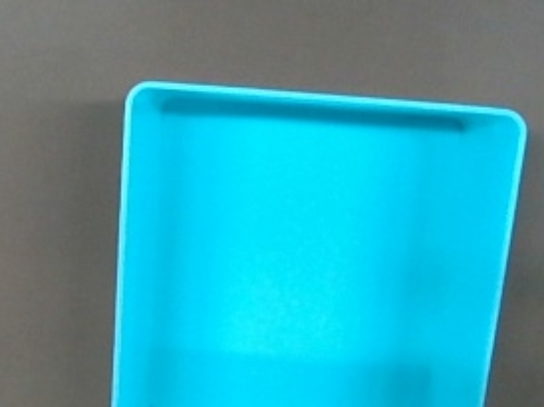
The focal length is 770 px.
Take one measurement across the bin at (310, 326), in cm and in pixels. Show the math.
True span ≈ 23.4 cm
Edges: (116, 317), (492, 347)
Span in the image = √((492 − 116)² + (347 − 317)²) = 377 px
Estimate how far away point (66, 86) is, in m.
0.531
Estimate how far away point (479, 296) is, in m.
0.480
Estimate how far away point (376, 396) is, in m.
0.566
